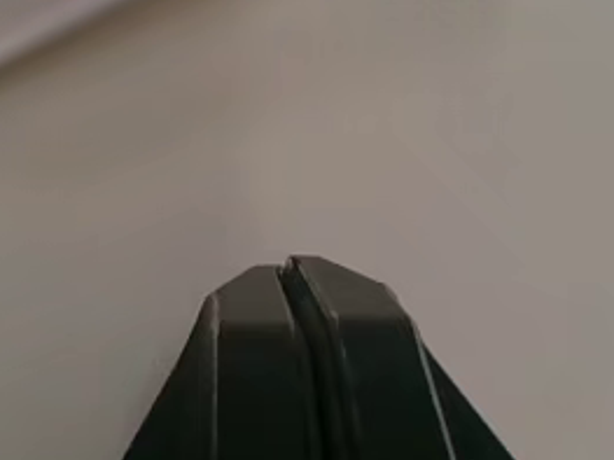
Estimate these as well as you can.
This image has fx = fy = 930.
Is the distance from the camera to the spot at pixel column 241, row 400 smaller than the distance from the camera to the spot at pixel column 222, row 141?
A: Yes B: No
A: Yes
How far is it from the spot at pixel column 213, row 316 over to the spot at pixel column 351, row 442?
1.9 cm
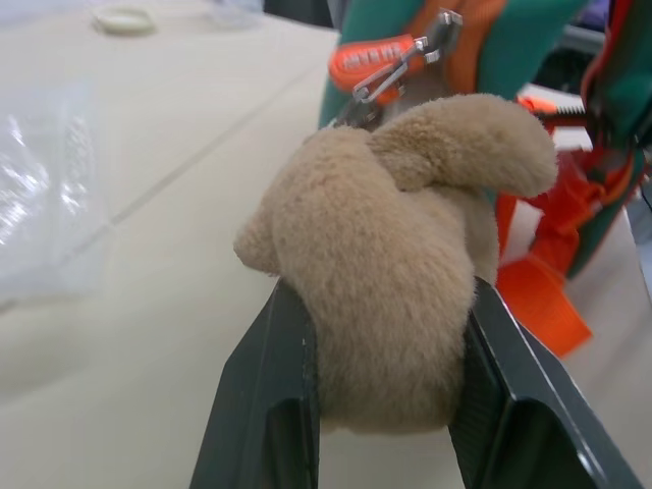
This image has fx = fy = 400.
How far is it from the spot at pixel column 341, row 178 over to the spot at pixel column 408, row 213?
1.4 cm
